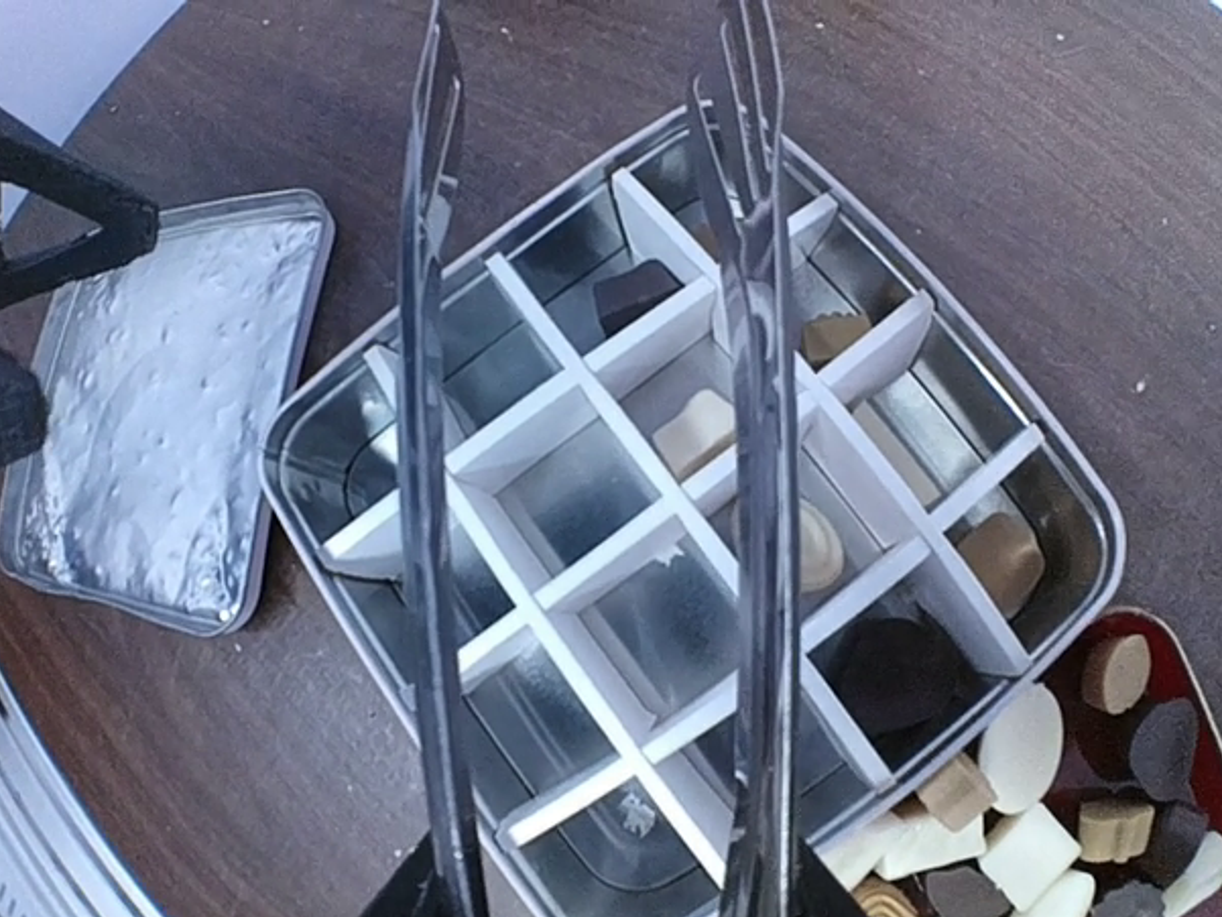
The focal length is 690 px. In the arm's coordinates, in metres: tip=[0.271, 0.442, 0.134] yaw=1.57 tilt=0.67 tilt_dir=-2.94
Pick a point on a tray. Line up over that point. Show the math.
Tray: pixel (167, 360)
Going straight down, the gripper lands at: (656, 773)
Gap right in the picture ≈ -0.215 m
Gap up in the picture ≈ 0.152 m
Picture right, in the arm's axes = (cos(yaw), sin(yaw)) = (cos(1.57), sin(1.57)) = (0.001, 1.000)
Picture up, in the arm's axes = (-sin(yaw), cos(yaw)) = (-1.000, 0.001)
Move = gap right × picture right + gap up × picture up = -0.215 × (0.001, 1.000) + 0.152 × (-1.000, 0.001) = (-0.152, -0.215) m
Goal = tip + move = (0.271, 0.442) + (-0.152, -0.215) = (0.119, 0.227) m
Distance to move = √((-0.152)² + (-0.215)²) = 0.263 m
Lined up already (within 0.02 m)? 0.263 ≥ 0.02, so no
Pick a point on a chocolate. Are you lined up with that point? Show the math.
Chocolate: pixel (633, 293)
Going straight down, the gripper lands at: (656, 773)
Gap right in the picture ≈ -0.003 m
Gap up in the picture ≈ 0.132 m
Picture right, in the arm's axes = (cos(yaw), sin(yaw)) = (cos(1.57), sin(1.57)) = (0.001, 1.000)
Picture up, in the arm's axes = (-sin(yaw), cos(yaw)) = (-1.000, 0.001)
Move = gap right × picture right + gap up × picture up = -0.003 × (0.001, 1.000) + 0.132 × (-1.000, 0.001) = (-0.132, -0.003) m
Goal = tip + move = (0.271, 0.442) + (-0.132, -0.003) = (0.139, 0.439) m
Distance to move = √((-0.132)² + (-0.003)²) = 0.132 m
Lined up (within 0.02 m)? 0.132 ≥ 0.02, so no
